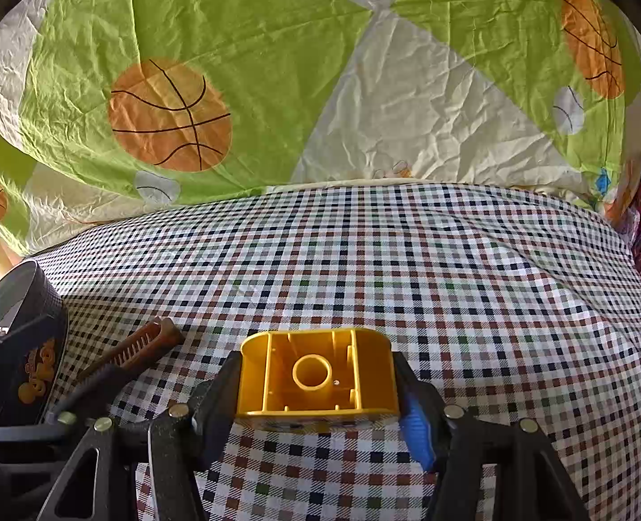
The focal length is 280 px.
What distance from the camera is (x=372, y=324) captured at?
17.0 centimetres

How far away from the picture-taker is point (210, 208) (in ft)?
1.05

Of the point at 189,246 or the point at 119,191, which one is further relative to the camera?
the point at 119,191

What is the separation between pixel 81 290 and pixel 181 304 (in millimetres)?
176

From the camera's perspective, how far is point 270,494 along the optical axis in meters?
0.10

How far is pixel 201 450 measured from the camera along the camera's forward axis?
0.06 m

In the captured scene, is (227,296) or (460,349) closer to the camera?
(460,349)

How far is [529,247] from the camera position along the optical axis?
0.21 metres

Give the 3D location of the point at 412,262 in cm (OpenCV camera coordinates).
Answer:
(7.4, 0.0, 21.4)

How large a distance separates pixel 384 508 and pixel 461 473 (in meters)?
0.08

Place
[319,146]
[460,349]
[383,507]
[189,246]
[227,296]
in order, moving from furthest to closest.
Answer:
[319,146] → [189,246] → [227,296] → [460,349] → [383,507]

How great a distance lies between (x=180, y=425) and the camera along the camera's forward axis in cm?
6.0

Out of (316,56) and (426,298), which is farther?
(316,56)

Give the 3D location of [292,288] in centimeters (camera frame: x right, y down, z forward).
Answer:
(-2.1, 2.1, 20.4)

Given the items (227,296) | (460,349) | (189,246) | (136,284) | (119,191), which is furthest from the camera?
(119,191)

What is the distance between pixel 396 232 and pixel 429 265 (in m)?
0.05

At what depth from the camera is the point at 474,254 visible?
21.4 cm

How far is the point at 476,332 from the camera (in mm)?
156

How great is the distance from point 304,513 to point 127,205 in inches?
16.99

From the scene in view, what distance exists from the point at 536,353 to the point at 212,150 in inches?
14.10

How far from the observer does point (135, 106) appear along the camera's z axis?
0.730ft

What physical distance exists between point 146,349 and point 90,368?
57 mm

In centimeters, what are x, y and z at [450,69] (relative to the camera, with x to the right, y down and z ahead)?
(13.2, -20.0, 20.8)
